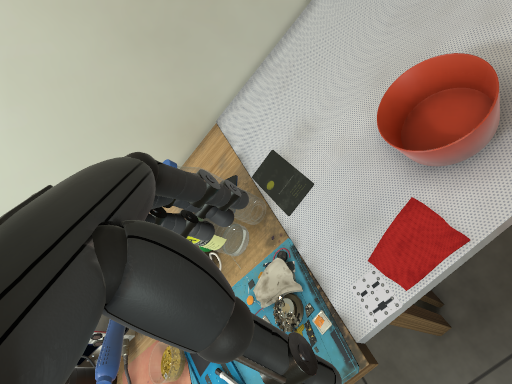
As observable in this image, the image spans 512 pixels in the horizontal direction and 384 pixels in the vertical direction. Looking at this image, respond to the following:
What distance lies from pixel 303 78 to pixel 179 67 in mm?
277

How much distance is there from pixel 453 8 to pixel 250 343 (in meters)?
0.581

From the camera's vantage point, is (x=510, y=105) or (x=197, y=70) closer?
(x=510, y=105)

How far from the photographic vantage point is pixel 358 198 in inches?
18.80

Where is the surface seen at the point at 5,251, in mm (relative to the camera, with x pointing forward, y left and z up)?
(60, 46, -11)

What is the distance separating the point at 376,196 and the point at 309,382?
15.22 inches

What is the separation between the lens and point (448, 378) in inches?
37.20

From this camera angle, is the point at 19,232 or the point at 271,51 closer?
the point at 19,232

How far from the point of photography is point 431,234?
0.392 metres

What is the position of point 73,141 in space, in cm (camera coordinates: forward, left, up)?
(73.8, 41.0, 11.4)

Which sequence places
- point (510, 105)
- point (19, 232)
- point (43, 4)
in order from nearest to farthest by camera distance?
point (19, 232), point (510, 105), point (43, 4)

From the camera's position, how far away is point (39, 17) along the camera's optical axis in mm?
585

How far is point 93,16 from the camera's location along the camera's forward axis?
2.012ft

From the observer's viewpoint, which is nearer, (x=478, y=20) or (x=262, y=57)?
(x=478, y=20)

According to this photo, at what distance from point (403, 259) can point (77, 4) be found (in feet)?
2.244

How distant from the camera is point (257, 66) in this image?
2.608 feet

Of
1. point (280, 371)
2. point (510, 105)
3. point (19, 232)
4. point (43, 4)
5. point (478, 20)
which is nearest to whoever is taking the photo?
point (19, 232)

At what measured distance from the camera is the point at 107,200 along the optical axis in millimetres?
84

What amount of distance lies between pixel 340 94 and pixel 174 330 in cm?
56.4

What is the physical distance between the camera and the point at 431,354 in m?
0.993

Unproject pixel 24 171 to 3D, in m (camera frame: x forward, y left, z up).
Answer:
(0.738, 0.520, 0.046)

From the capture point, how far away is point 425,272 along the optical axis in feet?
1.249

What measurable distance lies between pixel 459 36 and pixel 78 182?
547mm
